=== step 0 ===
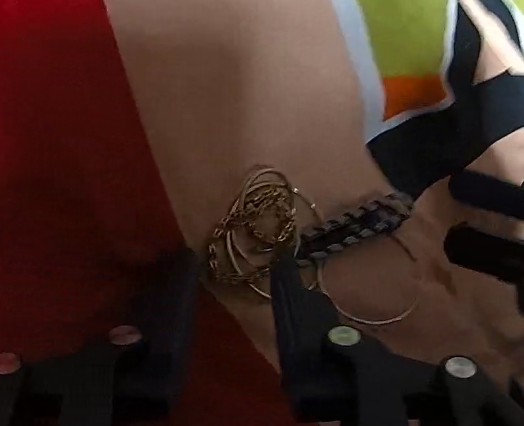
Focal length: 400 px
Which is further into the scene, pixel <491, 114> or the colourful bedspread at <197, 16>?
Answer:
pixel <491, 114>
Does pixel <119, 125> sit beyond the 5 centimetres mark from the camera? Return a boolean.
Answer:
true
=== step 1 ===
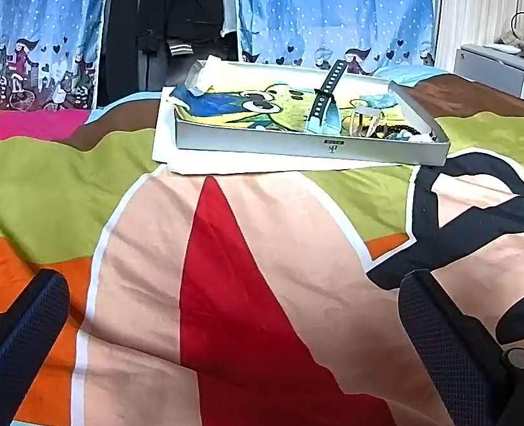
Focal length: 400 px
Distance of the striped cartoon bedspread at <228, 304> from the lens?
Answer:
34.5 centimetres
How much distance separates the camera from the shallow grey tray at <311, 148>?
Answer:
44.6 centimetres
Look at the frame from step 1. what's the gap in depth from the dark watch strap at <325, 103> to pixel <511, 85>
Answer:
48.6 centimetres
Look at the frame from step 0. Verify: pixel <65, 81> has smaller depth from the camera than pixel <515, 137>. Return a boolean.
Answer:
true
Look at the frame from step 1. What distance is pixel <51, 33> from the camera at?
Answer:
97.2 centimetres
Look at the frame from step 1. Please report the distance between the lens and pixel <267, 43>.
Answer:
108.0 centimetres
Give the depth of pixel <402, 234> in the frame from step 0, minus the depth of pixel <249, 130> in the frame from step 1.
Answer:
-25.4 centimetres
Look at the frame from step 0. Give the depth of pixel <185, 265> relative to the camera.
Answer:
10.5 centimetres
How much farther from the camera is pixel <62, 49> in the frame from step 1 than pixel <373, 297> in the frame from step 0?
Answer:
84.7 centimetres
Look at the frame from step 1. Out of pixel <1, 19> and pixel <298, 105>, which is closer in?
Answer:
pixel <298, 105>
